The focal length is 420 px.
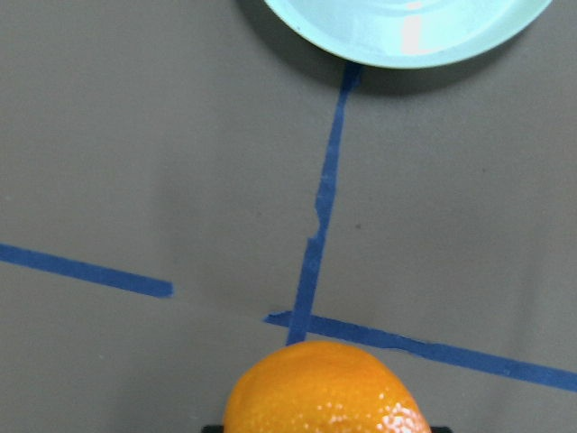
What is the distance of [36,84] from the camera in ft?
0.80

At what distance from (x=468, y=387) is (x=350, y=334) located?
7.0 cm

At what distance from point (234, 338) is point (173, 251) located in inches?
2.36

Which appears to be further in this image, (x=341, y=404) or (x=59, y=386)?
(x=59, y=386)

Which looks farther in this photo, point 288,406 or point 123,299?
point 123,299

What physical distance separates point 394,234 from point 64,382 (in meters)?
0.20

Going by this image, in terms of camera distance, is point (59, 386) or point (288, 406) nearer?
point (288, 406)

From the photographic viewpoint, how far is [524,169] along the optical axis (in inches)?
9.03

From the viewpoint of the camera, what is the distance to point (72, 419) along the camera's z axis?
235 mm

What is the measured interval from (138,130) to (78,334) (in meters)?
0.12

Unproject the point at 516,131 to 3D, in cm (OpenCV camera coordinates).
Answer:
(12.5, -4.6, 23.0)

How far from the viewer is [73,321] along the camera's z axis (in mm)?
237

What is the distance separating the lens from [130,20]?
24.1cm

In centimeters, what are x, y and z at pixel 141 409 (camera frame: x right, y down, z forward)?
(-8.3, 10.9, 23.3)

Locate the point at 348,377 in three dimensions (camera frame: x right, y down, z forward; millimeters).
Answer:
(21, 59, 152)

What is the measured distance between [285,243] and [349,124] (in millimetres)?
76

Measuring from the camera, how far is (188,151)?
23.7cm

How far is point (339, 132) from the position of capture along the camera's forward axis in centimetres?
23.4

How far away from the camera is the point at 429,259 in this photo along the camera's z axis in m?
0.23

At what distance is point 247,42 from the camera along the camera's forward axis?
23.8 cm

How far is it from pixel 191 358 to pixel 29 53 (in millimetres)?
200
